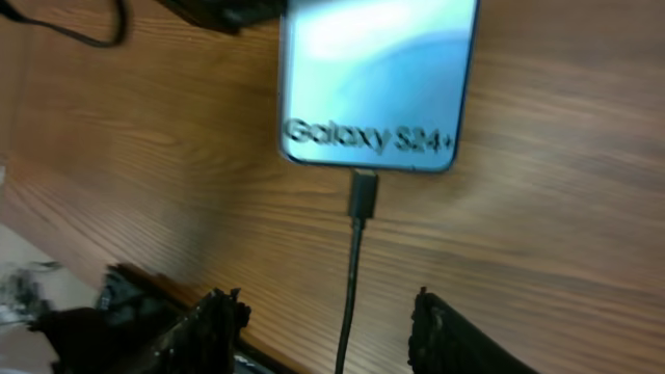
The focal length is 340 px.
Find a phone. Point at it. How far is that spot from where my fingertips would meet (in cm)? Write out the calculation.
Where the fingertips would meet: pixel (328, 309), depth ≈ 9.5 cm
Phone: pixel (375, 60), depth ≈ 13.1 cm
Ahead = object depth - fingertip depth = 13.1 - 9.5 = 3.6 cm
Right of the fingertips ≈ 1.8 cm
Down from the fingertips ≈ -8.3 cm
Distance = √(ahead² + right² + down²) = √(3.6² + 1.8² + (-8.3)²) = 9.2 cm
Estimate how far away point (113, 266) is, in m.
0.502
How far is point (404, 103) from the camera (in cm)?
13.3
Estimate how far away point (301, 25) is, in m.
0.128
